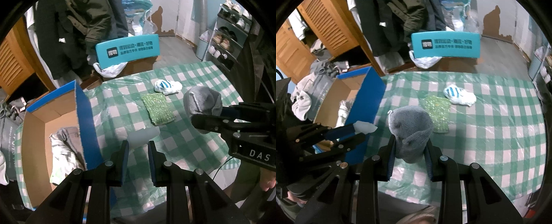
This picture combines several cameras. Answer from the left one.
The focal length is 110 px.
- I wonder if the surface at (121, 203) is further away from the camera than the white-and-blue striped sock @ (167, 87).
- No.
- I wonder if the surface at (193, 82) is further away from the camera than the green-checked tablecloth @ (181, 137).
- Yes.
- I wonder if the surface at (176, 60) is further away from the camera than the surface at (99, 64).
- Yes.
